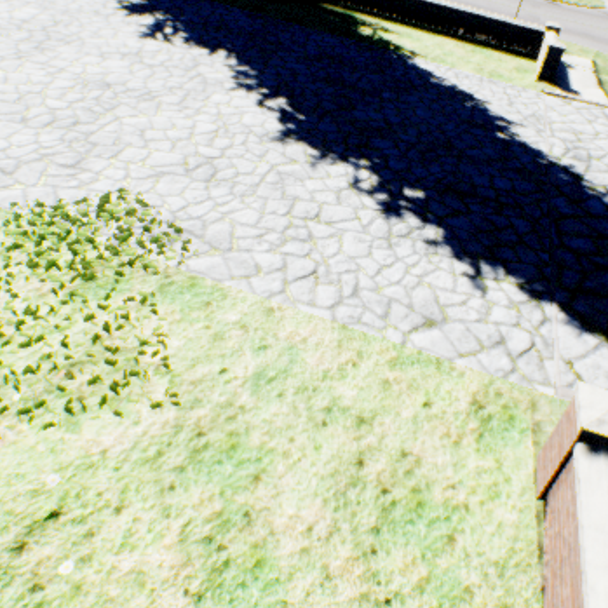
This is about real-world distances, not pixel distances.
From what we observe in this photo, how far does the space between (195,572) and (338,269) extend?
342 centimetres

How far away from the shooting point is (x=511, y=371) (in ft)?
18.2

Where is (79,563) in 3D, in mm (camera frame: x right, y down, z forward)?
(-1365, 1568, 3909)

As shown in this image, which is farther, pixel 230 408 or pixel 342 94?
pixel 342 94

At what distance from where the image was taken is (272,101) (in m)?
9.71

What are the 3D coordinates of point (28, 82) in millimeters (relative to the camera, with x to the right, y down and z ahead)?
(-4288, -3530, 8855)

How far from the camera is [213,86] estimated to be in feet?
32.3

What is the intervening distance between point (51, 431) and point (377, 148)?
6363mm

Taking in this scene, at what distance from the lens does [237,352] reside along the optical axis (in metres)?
5.31

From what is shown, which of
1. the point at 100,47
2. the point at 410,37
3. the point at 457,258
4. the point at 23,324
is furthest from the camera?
the point at 410,37

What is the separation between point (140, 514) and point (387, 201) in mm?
5081

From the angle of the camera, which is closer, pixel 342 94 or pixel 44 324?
pixel 44 324

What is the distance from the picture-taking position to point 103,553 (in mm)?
3966

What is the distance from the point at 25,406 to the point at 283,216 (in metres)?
3.58

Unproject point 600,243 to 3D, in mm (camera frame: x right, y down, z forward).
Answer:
(4274, -889, 7576)

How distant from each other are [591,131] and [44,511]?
1152 cm

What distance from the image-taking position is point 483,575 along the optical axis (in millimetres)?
4088

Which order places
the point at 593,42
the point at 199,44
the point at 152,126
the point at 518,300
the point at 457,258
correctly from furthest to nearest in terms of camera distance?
the point at 593,42, the point at 199,44, the point at 152,126, the point at 457,258, the point at 518,300

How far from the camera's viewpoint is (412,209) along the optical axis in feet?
24.9

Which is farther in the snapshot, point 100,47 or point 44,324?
point 100,47

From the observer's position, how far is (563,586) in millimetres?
3700

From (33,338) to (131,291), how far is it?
3.08 ft

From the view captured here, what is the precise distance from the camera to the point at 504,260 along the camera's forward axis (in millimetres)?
6983
